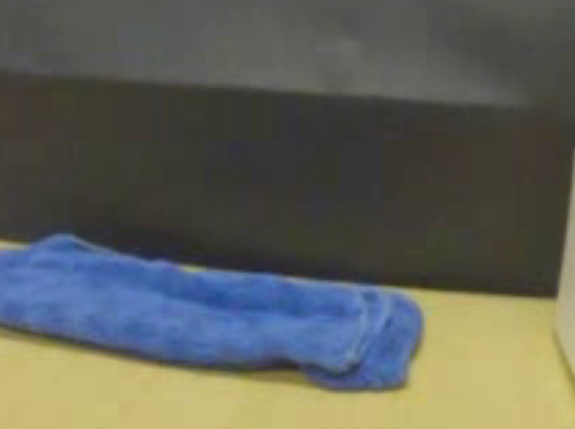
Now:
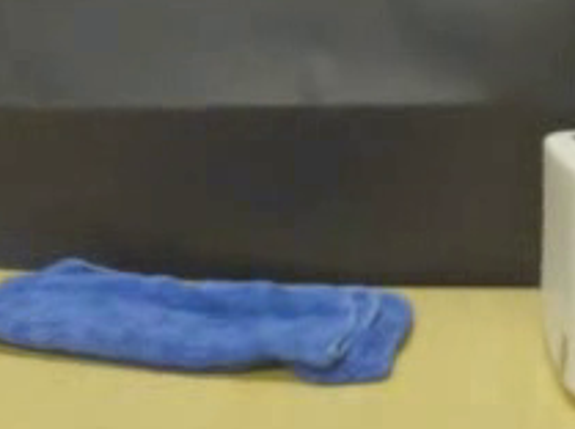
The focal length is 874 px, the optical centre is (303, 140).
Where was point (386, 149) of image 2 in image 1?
[405, 145]
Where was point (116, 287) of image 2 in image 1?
[112, 269]
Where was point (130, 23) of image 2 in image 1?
out of view
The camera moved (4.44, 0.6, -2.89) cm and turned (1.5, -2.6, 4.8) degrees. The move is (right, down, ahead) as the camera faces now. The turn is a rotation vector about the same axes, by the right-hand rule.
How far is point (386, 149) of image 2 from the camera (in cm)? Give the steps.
Same point in image 1: (405, 145)
Lens distortion: small
Corrected for the turn = (405, 145) rotated by (-1.5, 2.6, -4.8) degrees = (446, 158)
Disparity in x = 446 - 386 = 60 px
Pixels from centre = 446 - 303 = 143 px
Depth = (focal length × move right - pixels from centre × move ahead) / disparity = (874 × 4.44 - 143 × (-2.89)) / 60 = (3880.56 - (-413.27)) / 60 = 4293.83 / 60 = 71.6 cm
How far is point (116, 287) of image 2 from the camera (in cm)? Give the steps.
Same point in image 1: (112, 269)
Lens distortion: too large to triangulate
Depth by eye ≈ 69.6 cm
